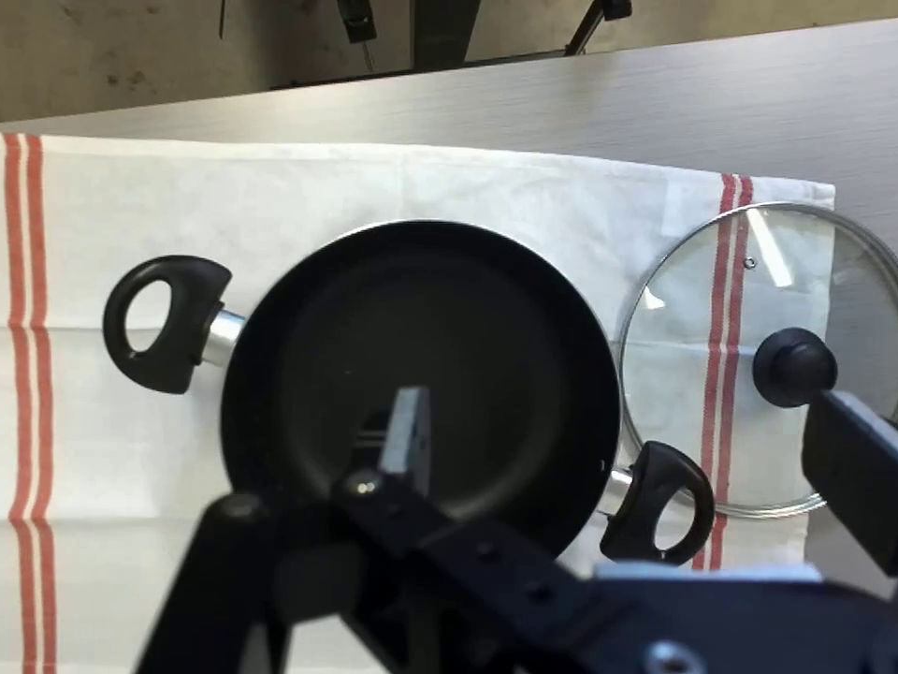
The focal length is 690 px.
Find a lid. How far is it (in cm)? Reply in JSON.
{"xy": [776, 316], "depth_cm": 53.9}
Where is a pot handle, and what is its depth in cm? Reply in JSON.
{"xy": [161, 366], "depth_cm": 41.0}
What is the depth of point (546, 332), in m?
0.509
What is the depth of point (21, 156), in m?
0.485
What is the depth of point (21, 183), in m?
0.487
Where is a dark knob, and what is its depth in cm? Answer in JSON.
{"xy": [793, 357], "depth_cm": 51.4}
